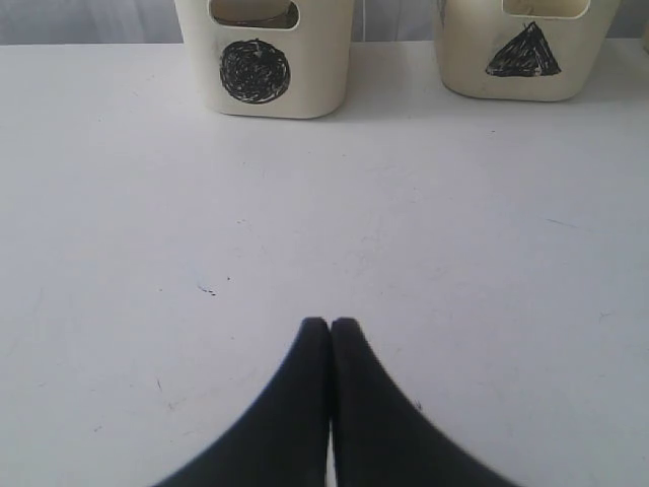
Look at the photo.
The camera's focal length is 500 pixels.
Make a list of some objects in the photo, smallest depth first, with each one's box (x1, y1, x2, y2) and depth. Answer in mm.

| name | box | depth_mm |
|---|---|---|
| beige plastic bin | [175, 0, 353, 119] | 457 |
| beige plastic bin | [434, 0, 620, 101] | 479 |

